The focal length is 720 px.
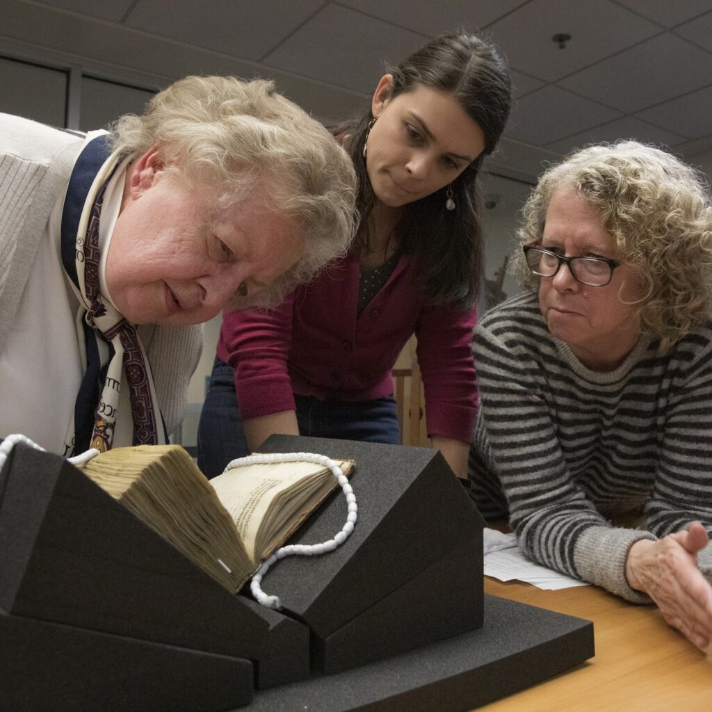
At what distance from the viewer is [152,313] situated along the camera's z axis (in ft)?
3.18

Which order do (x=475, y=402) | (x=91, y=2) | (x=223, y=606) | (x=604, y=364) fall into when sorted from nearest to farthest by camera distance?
(x=223, y=606)
(x=604, y=364)
(x=475, y=402)
(x=91, y=2)

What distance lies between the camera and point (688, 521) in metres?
1.06

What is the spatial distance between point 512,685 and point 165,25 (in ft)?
11.6

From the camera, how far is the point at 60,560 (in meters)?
0.47

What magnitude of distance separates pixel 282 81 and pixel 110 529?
3896 millimetres

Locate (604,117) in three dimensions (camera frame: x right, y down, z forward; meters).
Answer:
(1.56, -1.50, 4.51)

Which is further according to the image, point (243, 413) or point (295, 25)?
point (295, 25)

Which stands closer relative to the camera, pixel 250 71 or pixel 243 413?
pixel 243 413

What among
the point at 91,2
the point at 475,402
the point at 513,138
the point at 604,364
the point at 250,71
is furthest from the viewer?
the point at 513,138

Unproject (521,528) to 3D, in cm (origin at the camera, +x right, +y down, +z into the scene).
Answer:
(26, 27, 112)

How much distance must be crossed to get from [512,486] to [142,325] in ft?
2.11

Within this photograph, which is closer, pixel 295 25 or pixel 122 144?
pixel 122 144

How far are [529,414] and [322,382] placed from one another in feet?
1.56

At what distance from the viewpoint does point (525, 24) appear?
11.2 feet

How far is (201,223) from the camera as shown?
35.4 inches

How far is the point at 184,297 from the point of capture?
3.11 ft

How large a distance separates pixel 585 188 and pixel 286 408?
0.62 metres

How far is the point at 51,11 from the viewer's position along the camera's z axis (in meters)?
3.33

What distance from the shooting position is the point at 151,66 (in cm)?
389

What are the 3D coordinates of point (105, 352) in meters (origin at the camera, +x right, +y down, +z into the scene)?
(-0.37, 0.00, 1.05)

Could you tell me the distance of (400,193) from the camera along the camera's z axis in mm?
1371

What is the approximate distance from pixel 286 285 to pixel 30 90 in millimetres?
3296
